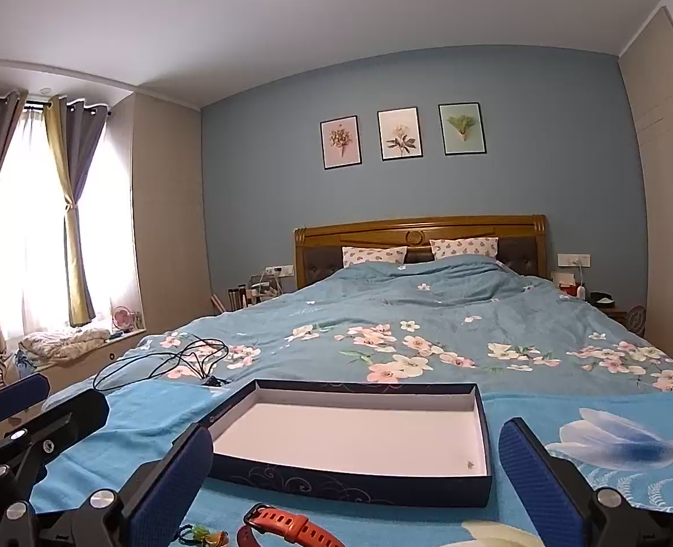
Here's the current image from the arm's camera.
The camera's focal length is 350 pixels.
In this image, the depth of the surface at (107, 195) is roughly 2340 millimeters.
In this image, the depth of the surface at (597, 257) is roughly 1983 millimeters.
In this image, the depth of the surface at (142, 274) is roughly 2370 millimeters.
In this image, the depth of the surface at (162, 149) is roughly 2571 millimeters.
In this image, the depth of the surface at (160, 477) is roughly 70 millimeters.
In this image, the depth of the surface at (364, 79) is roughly 2446 millimeters.
